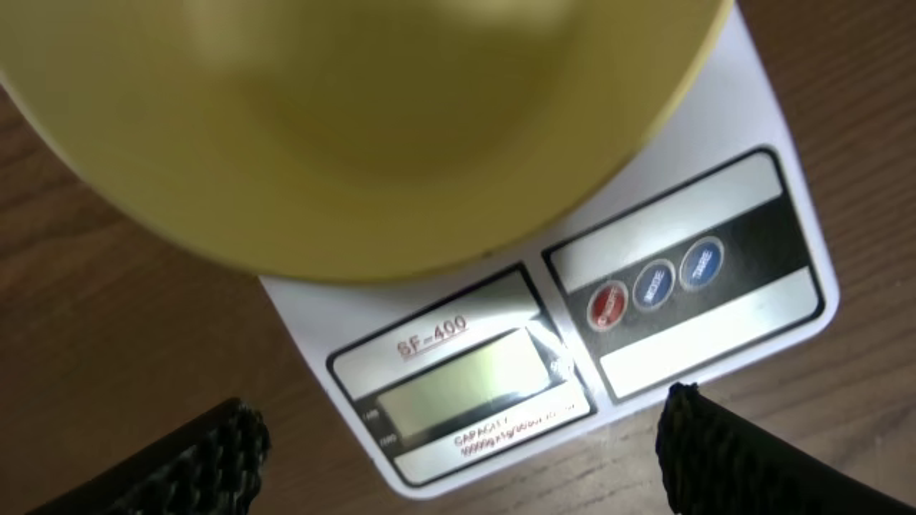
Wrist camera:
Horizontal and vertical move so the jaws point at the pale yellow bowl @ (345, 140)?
2.8 cm to the left, 4.7 cm up
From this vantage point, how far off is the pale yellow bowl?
Approx. 11.6 cm
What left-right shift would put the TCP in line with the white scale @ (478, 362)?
0.6 cm to the right
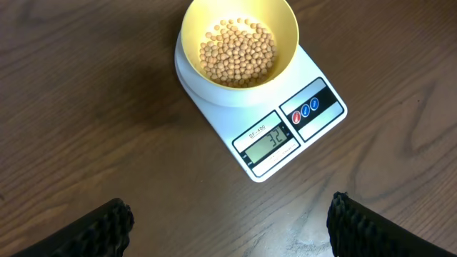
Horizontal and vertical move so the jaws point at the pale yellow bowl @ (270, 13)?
4.5 cm to the right, 7.5 cm up
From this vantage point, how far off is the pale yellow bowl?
Approx. 25.8 cm
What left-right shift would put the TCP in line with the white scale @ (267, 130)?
4.5 cm to the right
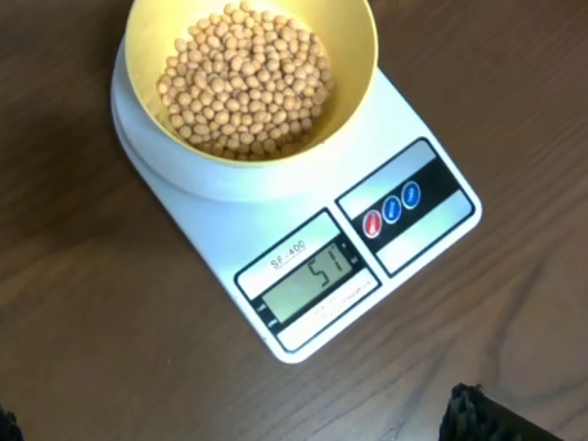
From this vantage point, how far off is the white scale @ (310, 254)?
Approx. 28.2 cm
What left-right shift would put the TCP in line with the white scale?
4.5 cm to the right
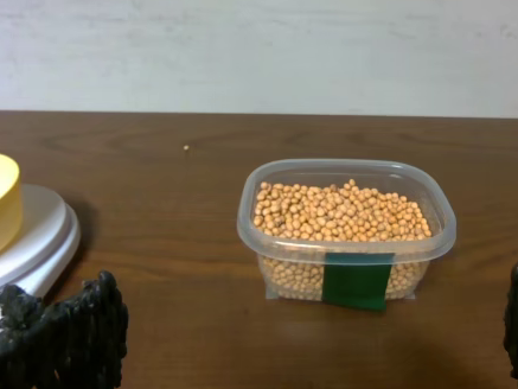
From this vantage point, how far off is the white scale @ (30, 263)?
Approx. 28.0 cm
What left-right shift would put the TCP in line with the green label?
3.2 cm to the right
